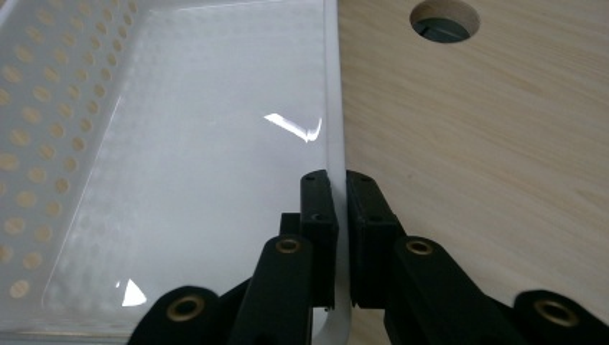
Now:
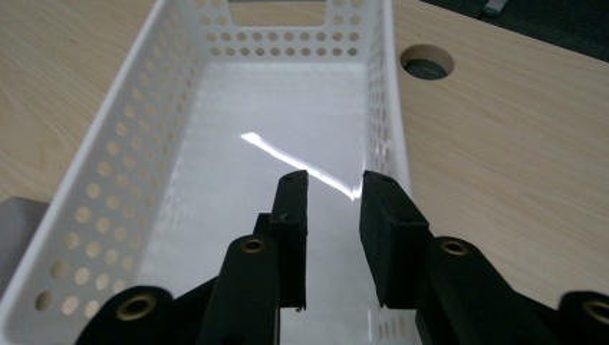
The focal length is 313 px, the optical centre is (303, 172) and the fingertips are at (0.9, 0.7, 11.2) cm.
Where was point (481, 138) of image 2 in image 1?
[516, 117]
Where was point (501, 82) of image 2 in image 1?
[543, 43]
